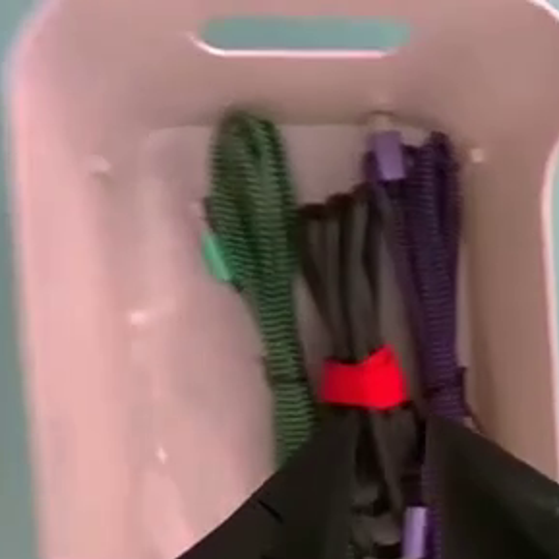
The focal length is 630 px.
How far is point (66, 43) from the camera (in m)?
0.142
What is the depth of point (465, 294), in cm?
22.4
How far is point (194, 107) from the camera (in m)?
0.193
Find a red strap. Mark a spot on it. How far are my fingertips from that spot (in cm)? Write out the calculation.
Where the fingertips would meet: at (404, 451), depth: about 10.9 cm
Red strap: at (362, 385), depth: about 20.5 cm
Forward = object depth - fingertip depth = 20.5 - 10.9 = 9.6 cm
Right of the fingertips: about -0.4 cm
Down from the fingertips: about -0.5 cm
Straight-line distance = sqrt(forward^2 + right^2 + down^2) = sqrt(9.6^2 + (-0.4)^2 + (-0.5)^2) = 9.6 cm
